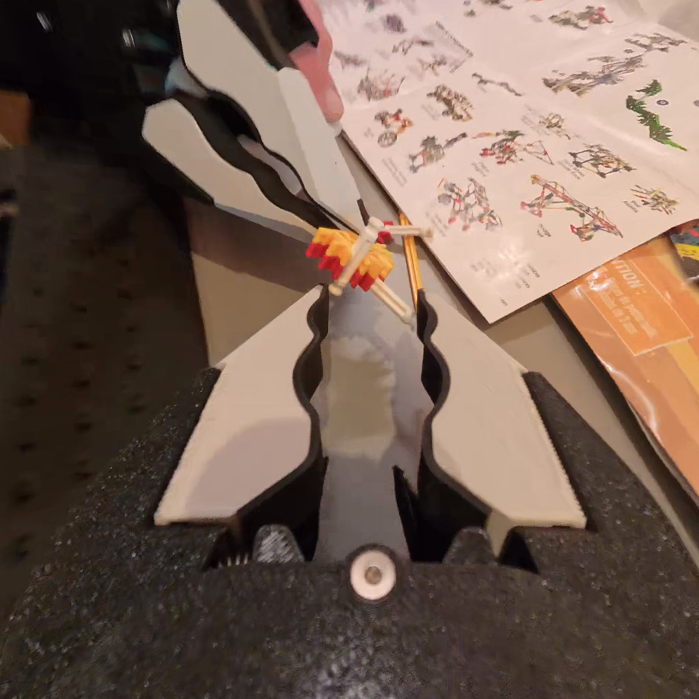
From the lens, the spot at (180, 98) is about 0.153 meters away.
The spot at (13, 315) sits 0.214 meters from the camera.
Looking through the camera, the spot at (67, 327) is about 0.206 meters away.
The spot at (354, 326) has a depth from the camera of 0.204 meters.
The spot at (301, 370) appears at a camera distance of 0.096 meters.
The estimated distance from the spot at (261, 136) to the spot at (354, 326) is 0.099 meters.
